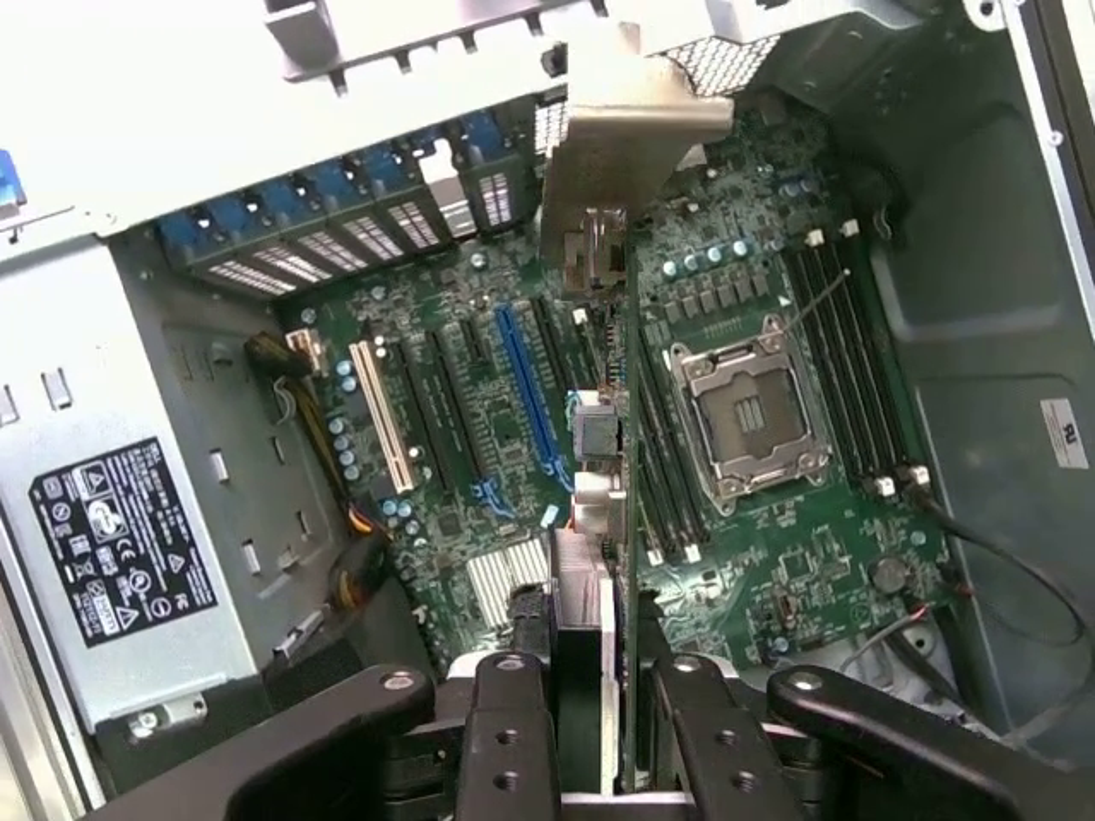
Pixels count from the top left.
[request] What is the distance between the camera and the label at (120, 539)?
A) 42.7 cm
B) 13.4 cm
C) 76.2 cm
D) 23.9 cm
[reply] D
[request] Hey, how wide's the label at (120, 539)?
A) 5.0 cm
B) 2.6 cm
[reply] A
